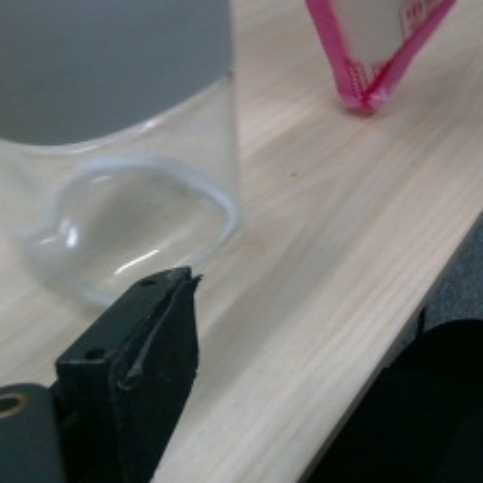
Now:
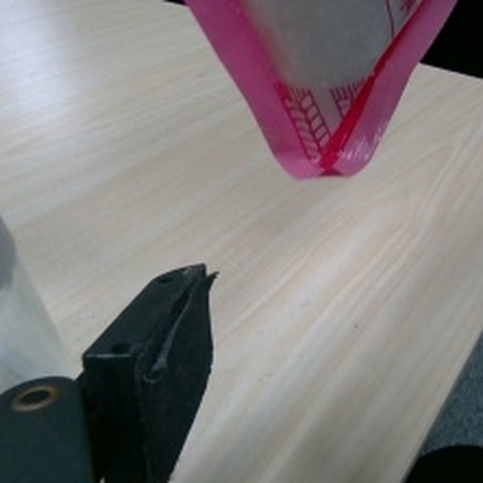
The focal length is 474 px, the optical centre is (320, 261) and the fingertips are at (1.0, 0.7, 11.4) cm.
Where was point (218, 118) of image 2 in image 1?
[280, 12]
